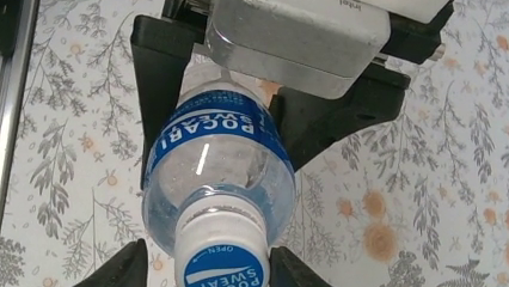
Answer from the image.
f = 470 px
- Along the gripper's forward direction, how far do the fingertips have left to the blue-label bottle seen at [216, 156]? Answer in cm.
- 4.2 centimeters
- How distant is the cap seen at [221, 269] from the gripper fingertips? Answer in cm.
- 0.9 centimeters
